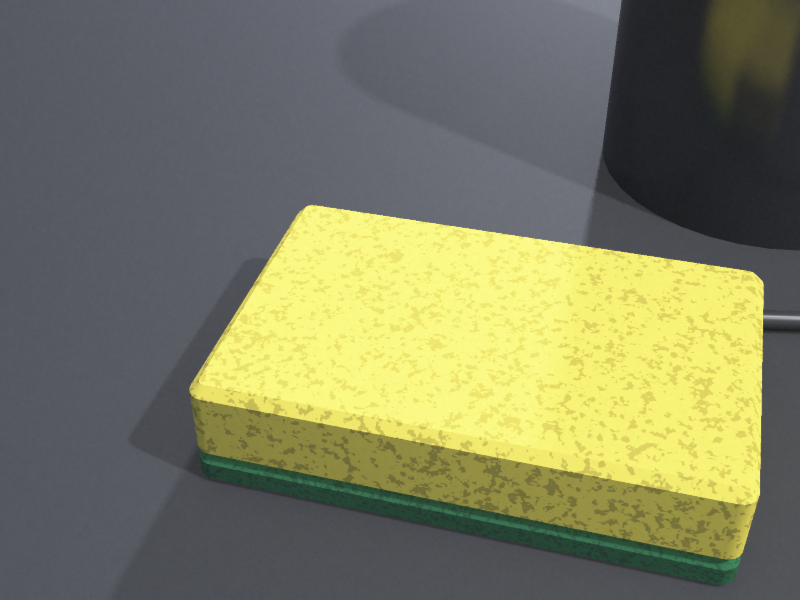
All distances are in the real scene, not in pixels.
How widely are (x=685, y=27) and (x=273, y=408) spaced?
138 mm

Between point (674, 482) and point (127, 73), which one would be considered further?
point (127, 73)

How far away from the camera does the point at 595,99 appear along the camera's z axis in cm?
34.6

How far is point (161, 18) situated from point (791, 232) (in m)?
0.233

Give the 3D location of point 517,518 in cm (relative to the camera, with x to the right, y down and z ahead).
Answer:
(2.2, 4.0, 20.3)

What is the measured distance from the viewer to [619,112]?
298 mm

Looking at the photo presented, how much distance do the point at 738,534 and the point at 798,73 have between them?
117 millimetres

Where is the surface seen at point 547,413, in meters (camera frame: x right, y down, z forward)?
(0.027, 0.020, 0.199)

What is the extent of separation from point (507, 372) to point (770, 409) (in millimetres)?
65

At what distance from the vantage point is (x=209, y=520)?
0.691 ft

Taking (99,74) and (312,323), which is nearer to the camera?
(312,323)

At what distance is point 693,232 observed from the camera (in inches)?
11.34

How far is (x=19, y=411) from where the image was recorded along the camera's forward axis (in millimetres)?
234

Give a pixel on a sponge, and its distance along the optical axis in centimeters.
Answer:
[497,389], 20.4 centimeters

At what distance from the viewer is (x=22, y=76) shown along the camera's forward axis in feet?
1.176

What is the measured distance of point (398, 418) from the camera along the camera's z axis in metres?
0.198

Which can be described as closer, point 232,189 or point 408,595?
point 408,595

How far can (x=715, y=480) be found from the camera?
18.6cm
